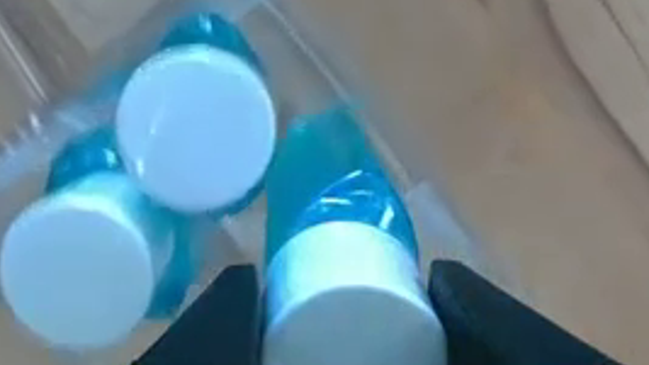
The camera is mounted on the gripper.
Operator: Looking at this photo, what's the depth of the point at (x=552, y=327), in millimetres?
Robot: The depth is 86 mm.
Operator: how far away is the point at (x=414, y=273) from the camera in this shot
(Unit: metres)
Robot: 0.099 m, roughly.
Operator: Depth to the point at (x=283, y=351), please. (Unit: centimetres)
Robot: The depth is 8.9 cm.
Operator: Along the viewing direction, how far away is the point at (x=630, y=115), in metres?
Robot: Its depth is about 0.209 m.
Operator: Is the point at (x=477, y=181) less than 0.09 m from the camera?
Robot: No.
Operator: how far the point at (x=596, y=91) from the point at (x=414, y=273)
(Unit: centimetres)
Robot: That's roughly 12.8 cm.
